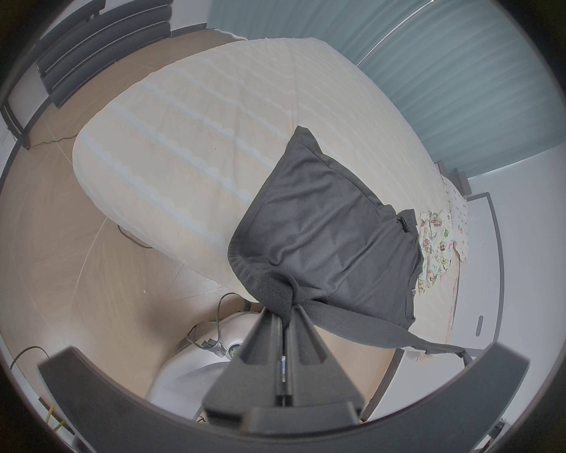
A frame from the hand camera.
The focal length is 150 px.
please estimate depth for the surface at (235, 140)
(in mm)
The depth is 234 millimeters.
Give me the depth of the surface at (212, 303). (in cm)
Depth: 54.9 centimeters.
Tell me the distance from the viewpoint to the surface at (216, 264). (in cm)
Somewhere near 20.3 centimeters.
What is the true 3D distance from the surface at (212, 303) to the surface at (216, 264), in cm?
I get 47.2 centimeters.
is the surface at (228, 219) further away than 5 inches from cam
Yep
